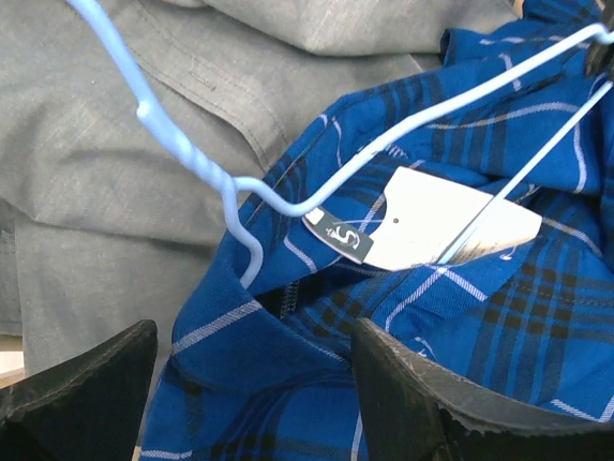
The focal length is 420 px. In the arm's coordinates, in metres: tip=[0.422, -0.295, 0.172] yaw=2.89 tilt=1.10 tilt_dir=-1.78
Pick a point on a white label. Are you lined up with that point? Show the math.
White label: at (429, 211)
Going straight down, the gripper lands at: (253, 331)
Gap right in the image ≈ 0.080 m
Gap up in the image ≈ 0.062 m
Image right, in the arm's axes = (cos(yaw), sin(yaw)) = (cos(2.89), sin(2.89)) = (-0.969, 0.249)
Image up, in the arm's axes = (-sin(yaw), cos(yaw)) = (-0.249, -0.969)
Move = gap right × image right + gap up × image up = 0.080 × (-0.969, 0.249) + 0.062 × (-0.249, -0.969) = (-0.093, -0.040) m
New position = tip + move = (0.422, -0.295) + (-0.093, -0.040) = (0.329, -0.335) m
Distance to move = √((-0.093)² + (-0.040)²) = 0.101 m
Lined up (within 0.02 m)? 0.101 ≥ 0.02, so no
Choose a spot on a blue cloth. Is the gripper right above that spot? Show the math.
Blue cloth: at (255, 426)
Going straight down, the gripper lands at: (253, 331)
Gap right in the image ≈ -0.004 m
Gap up in the image ≈ -0.036 m
Image right, in the arm's axes = (cos(yaw), sin(yaw)) = (cos(2.89), sin(2.89)) = (-0.969, 0.249)
Image up, in the arm's axes = (-sin(yaw), cos(yaw)) = (-0.249, -0.969)
Move = gap right × image right + gap up × image up = -0.004 × (-0.969, 0.249) + (-0.036) × (-0.249, -0.969) = (0.013, 0.034) m
New position = tip + move = (0.422, -0.295) + (0.013, 0.034) = (0.435, -0.261) m
Distance to move = √(0.013² + 0.034²) = 0.036 m
Lined up (within 0.02 m)? 0.036 ≥ 0.02, so no
